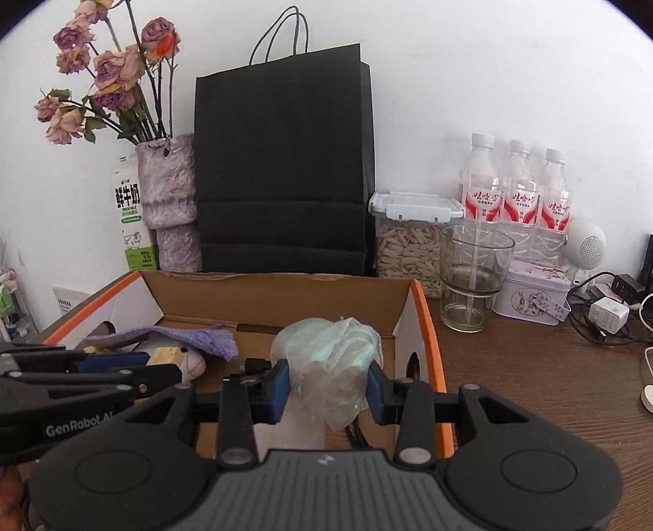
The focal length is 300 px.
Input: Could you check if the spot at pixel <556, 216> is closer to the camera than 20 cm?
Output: No.
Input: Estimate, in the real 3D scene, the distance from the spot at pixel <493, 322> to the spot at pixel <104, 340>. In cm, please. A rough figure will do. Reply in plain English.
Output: Straight-line distance, the spot at pixel <493, 322> to the spot at pixel <104, 340>: 42 cm.
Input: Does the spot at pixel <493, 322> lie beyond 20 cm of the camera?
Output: Yes.
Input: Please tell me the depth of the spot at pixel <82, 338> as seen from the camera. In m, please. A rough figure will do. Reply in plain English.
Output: The depth of the spot at pixel <82, 338> is 0.23 m.
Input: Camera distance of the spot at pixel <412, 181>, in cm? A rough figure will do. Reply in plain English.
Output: Looking through the camera, the spot at pixel <412, 181> is about 43 cm away.
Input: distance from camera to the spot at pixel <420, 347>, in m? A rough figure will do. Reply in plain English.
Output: The camera sees the spot at pixel <420, 347> at a depth of 0.21 m.
